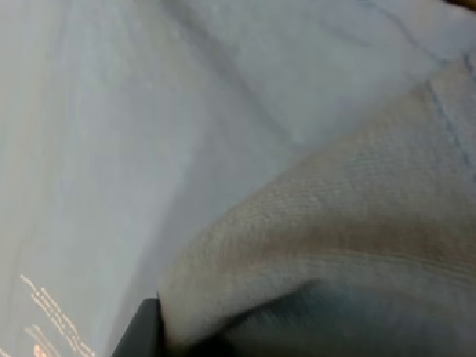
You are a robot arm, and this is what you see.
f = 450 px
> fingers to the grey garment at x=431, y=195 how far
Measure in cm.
6.5 cm
